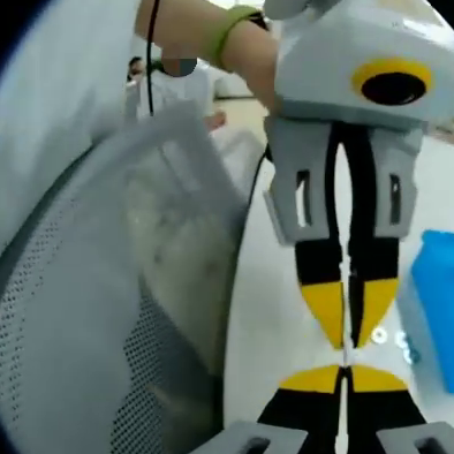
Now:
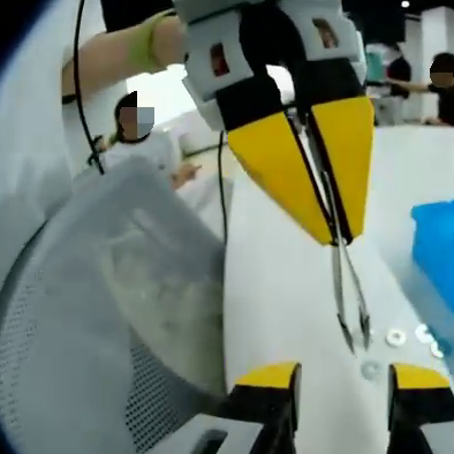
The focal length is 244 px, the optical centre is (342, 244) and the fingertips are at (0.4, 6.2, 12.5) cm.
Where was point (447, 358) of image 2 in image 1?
[415, 366]
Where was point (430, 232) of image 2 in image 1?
[432, 256]
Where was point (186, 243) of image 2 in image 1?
[205, 187]
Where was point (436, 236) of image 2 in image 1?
[436, 261]
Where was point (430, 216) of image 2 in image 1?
[436, 242]
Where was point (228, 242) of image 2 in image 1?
[250, 211]
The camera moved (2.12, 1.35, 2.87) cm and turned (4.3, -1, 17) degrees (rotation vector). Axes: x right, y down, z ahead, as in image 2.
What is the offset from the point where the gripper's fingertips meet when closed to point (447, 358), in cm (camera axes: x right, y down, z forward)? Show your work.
In image 1: (415, 366)
Lens distortion: noticeable, but triangulation still works here
Corrected for the turn = (415, 366) rotated by (-4.3, 1, -17) degrees = (459, 361)
Shift in x = 459 - 447 = 12 px
Pixels from centre = 459 - 342 = 117 px
Depth = (focal length × move right - pixels from centre × move ahead) / shift = (244 × 2.12 - 117 × 2.87) / 12 = (517.28 - 335.79) / 12 = 181.49 / 12 = 15.1 cm
Right of the camera ≈ 7.6 cm
Down from the camera ≈ 8.3 cm
From the fingertips = (right, down, depth) - fingertips = (7.6, 8.3, 15.1) - (0.4, 6.2, 12.5) = (7.2, 2.1, 2.6) cm
Between the fingers? no
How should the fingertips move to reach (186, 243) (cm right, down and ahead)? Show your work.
In image 1: (205, 187)
Lens distortion: too large to triangulate
Depth by eye ≈ 22.8 cm
Right of the camera ≈ -17.1 cm
Down from the camera ≈ -0.1 cm
From the fingertips = (right, down, depth) - fingertips = (-17.1, -0.1, 22.8) - (0.4, 6.2, 12.5) = (-17.5, -6.3, 10.3) cm
Between the fingers? no
